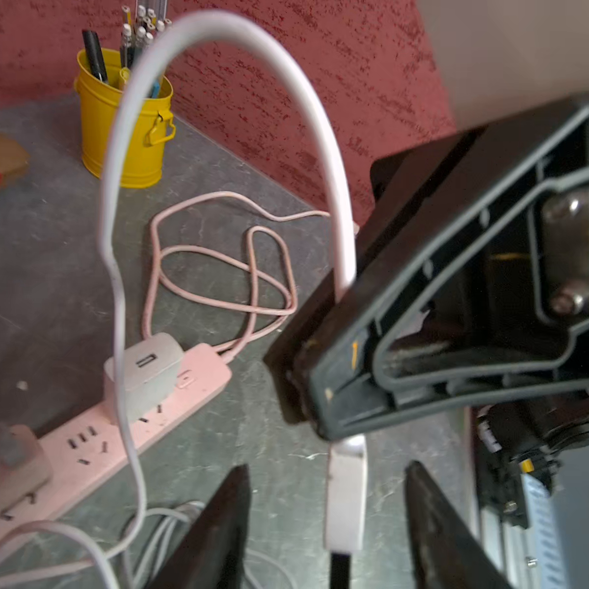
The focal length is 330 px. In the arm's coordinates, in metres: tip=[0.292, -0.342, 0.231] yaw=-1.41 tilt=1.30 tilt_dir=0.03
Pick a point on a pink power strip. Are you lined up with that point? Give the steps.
Pink power strip: at (83, 448)
Going straight down, the gripper lands at: (327, 479)
Offset right in the picture ≈ -0.098 m
Offset up in the picture ≈ 0.062 m
Picture right, in the arm's axes = (cos(yaw), sin(yaw)) = (cos(-1.41), sin(-1.41)) = (0.160, -0.987)
Picture up, in the arm's axes = (-sin(yaw), cos(yaw)) = (0.987, 0.160)
Move = offset right × picture right + offset up × picture up = -0.098 × (0.160, -0.987) + 0.062 × (0.987, 0.160) = (0.046, 0.107) m
New position = tip + move = (0.292, -0.342) + (0.046, 0.107) = (0.338, -0.235) m
Distance to move = √(0.046² + 0.107²) = 0.116 m
Lined up (within 0.02 m)? 0.116 ≥ 0.02, so no
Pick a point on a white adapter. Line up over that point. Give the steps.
White adapter: at (151, 359)
Going straight down, the gripper lands at: (327, 479)
Offset right in the picture ≈ -0.073 m
Offset up in the picture ≈ 0.101 m
Picture right, in the arm's axes = (cos(yaw), sin(yaw)) = (cos(-1.41), sin(-1.41)) = (0.160, -0.987)
Picture up, in the arm's axes = (-sin(yaw), cos(yaw)) = (0.987, 0.160)
Move = offset right × picture right + offset up × picture up = -0.073 × (0.160, -0.987) + 0.101 × (0.987, 0.160) = (0.088, 0.088) m
New position = tip + move = (0.292, -0.342) + (0.088, 0.088) = (0.380, -0.254) m
Distance to move = √(0.088² + 0.088²) = 0.124 m
Lined up already (within 0.02 m)? 0.124 ≥ 0.02, so no
